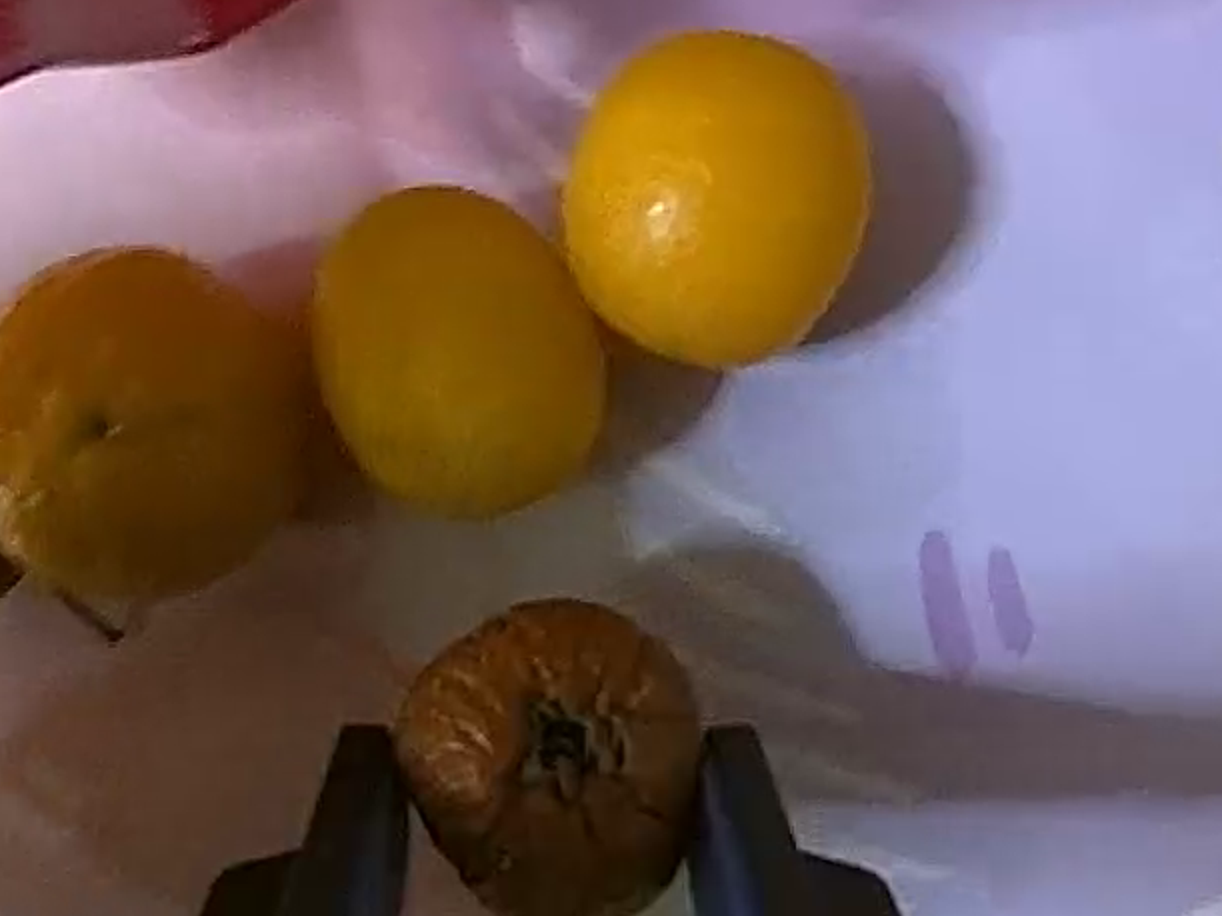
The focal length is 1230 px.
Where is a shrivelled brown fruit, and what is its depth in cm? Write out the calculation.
Position in the image: (553, 763)
Edge pixels: (466, 635), (660, 894)
Apparent size = sqrt((660 - 466)^2 + (894 - 635)^2) = 324 px
Real size ≈ 3.1 cm
Distance from the camera = focal length * real size / apparent size = 1230 * 3.1 / 324 = 11.8 cm
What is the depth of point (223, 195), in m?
0.157
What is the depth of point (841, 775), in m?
0.138
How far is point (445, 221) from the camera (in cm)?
12.5
